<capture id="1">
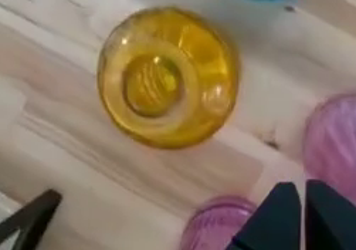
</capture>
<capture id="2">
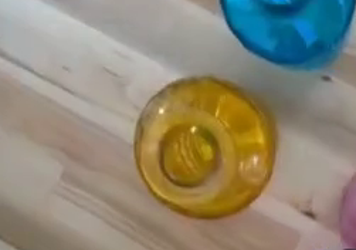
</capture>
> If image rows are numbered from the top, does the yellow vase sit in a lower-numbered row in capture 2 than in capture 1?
no
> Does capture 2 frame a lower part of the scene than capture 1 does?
no
